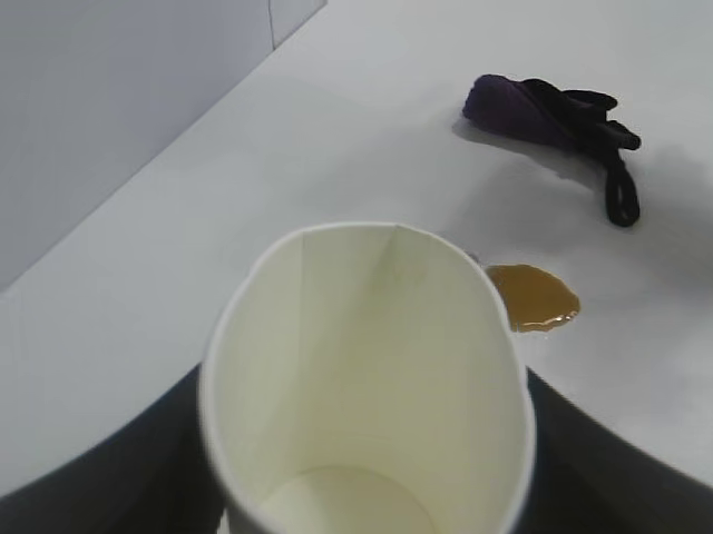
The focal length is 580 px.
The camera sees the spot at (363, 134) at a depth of 43.8 centimeters.
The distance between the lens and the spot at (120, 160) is 39.0 centimeters.
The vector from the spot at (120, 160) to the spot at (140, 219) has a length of 4.3 centimeters.
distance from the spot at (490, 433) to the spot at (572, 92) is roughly 34.7 centimeters
